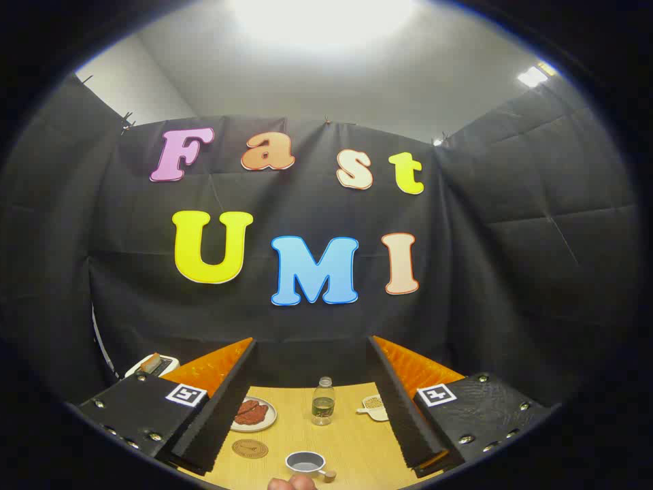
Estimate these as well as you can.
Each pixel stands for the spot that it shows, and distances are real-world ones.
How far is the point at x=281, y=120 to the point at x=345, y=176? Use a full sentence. As the crow flies, the point at x=281, y=120 to the point at x=345, y=176 is 47.3 cm.
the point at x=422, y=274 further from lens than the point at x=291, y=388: Yes.
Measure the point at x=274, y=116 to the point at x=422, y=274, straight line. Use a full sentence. In the real scene, the point at x=274, y=116 and the point at x=422, y=274 are separated by 114.1 cm, point to point.
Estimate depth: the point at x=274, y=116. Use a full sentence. Along the camera's viewing axis, the point at x=274, y=116 is 92.6 cm out.
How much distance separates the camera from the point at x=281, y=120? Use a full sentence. In camera coordinates, the point at x=281, y=120 has a depth of 93.3 cm.
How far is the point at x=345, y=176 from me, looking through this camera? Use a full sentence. From where the picture was taken, the point at x=345, y=176 is about 96.0 cm away.
